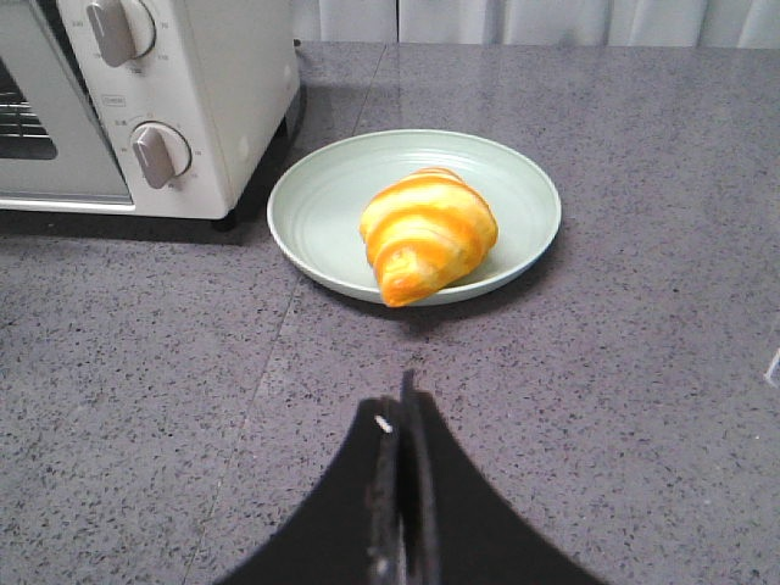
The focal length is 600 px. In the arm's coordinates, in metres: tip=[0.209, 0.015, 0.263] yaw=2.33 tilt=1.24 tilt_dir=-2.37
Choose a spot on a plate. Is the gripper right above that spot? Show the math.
Plate: at (318, 200)
Where the gripper would land: below the picture
Gap right in the picture ≈ -0.060 m
Gap up in the picture ≈ 0.310 m
Picture right, in the arm's axes = (cos(yaw), sin(yaw)) = (cos(2.33), sin(2.33)) = (-0.688, 0.725)
Picture up, in the arm's axes = (-sin(yaw), cos(yaw)) = (-0.725, -0.688)
Move = gap right × picture right + gap up × picture up = -0.060 × (-0.688, 0.725) + 0.310 × (-0.725, -0.688) = (-0.183, -0.257) m
Target = tip + move = (0.209, 0.015) + (-0.183, -0.257) = (0.026, -0.242) m
Length of the move = √((-0.183)² + (-0.257)²) = 0.315 m
Lined up (within 0.02 m)? 0.315 ≥ 0.02, so no
